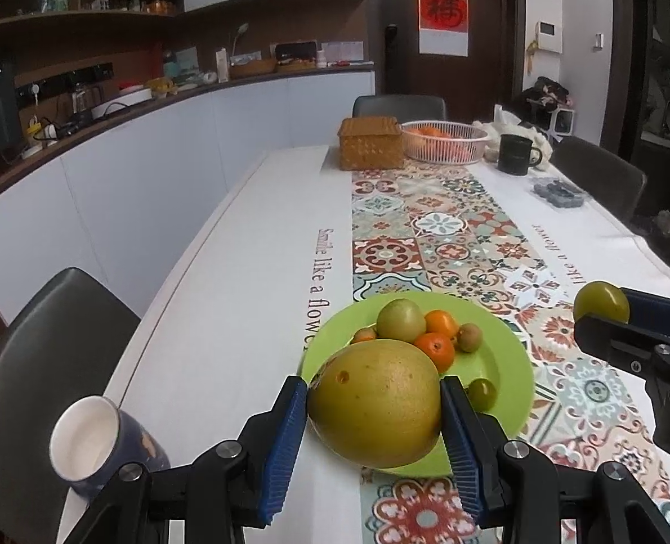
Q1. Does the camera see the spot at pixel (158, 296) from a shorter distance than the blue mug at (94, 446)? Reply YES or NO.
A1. NO

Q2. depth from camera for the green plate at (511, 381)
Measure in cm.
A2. 28.2 centimeters

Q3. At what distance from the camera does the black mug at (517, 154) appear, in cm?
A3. 75.6 centimeters

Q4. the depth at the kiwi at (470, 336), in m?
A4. 0.320 meters

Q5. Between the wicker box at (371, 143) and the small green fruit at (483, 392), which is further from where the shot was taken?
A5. The wicker box

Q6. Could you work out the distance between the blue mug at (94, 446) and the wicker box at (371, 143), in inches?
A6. 31.4 inches

